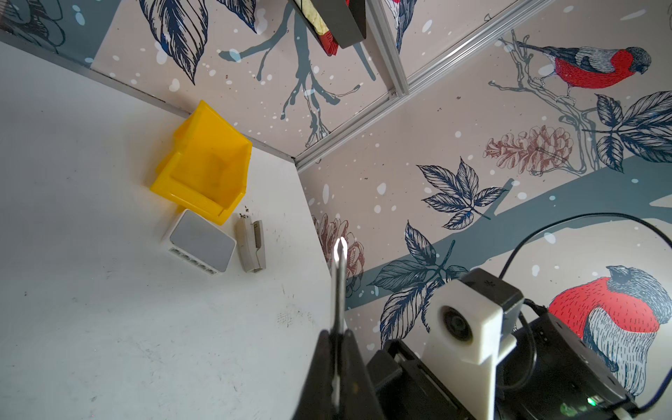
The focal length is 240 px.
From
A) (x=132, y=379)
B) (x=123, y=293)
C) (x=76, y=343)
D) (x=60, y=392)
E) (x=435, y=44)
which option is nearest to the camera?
(x=60, y=392)

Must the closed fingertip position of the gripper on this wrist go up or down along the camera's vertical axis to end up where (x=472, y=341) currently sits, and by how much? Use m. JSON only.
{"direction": "down", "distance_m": 0.020}

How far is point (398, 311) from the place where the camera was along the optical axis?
68.7 cm

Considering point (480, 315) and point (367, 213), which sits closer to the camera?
point (480, 315)

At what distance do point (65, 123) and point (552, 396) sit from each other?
1.889 ft

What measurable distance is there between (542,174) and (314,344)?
2.135ft

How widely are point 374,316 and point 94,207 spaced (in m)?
0.677

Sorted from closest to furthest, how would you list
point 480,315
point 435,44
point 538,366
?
point 480,315 < point 538,366 < point 435,44

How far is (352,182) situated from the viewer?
78.9cm

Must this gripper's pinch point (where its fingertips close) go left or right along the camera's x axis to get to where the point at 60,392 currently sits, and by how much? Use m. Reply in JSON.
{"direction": "left", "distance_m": 0.258}

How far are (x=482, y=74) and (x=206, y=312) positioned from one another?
81.8cm

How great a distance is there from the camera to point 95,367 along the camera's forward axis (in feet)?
0.808

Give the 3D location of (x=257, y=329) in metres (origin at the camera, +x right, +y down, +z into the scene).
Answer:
(-0.139, 0.211, 0.428)

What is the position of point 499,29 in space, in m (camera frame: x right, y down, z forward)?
(0.434, -0.432, 0.618)

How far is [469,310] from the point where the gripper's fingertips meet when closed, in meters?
0.083

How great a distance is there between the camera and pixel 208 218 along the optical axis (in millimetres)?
407

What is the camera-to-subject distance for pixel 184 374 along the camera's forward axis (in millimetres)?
307

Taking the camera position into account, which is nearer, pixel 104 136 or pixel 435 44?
pixel 104 136

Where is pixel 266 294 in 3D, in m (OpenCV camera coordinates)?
(-0.138, 0.168, 0.476)

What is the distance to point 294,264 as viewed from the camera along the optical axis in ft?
1.937

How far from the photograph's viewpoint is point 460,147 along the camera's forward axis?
0.645 meters

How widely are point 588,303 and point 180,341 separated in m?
0.776

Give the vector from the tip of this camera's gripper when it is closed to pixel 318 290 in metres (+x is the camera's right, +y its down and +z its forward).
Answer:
(-0.043, 0.163, 0.537)

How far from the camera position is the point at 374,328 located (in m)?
0.715

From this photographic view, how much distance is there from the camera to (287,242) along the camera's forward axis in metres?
0.604

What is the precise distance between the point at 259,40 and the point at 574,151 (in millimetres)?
723

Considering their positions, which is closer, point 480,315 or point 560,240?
point 480,315
